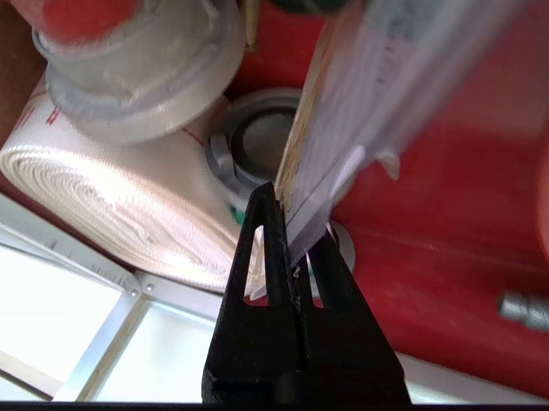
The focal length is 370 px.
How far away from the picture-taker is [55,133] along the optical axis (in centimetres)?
21.8

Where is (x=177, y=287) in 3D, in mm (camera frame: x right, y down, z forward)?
(-118, 99, 440)

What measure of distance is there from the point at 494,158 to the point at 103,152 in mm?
296

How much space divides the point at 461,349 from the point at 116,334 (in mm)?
391

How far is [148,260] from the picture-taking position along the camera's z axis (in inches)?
16.71

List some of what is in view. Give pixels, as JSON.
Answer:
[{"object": "inspection card", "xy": [339, 132]}]

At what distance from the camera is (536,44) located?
0.223m

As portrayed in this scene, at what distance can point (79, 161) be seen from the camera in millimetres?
219

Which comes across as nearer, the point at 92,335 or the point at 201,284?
the point at 201,284

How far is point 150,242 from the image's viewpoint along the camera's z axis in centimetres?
36.9

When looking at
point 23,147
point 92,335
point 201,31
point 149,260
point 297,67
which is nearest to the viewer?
point 201,31

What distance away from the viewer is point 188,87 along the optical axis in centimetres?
16.4

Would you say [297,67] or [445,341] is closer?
[297,67]

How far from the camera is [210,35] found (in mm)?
165

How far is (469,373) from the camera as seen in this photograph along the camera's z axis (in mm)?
411

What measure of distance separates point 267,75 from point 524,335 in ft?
1.266

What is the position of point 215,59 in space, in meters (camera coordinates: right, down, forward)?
(-0.028, -0.067, 0.169)

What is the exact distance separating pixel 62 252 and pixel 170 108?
0.252 metres
